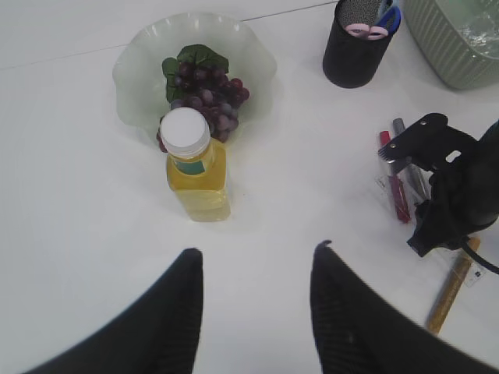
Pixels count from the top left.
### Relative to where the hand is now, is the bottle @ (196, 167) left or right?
left

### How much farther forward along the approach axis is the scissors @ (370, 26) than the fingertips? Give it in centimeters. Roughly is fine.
approx. 42 cm

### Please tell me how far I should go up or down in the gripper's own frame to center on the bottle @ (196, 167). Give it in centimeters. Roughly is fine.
down 5 cm

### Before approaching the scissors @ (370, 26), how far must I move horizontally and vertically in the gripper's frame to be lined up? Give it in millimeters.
right 145 mm; up 73 mm

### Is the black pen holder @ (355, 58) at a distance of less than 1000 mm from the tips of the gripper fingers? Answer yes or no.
yes

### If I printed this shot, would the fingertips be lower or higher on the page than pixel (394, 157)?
lower

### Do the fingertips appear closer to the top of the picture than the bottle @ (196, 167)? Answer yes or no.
no

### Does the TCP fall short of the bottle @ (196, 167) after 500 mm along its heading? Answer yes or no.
no

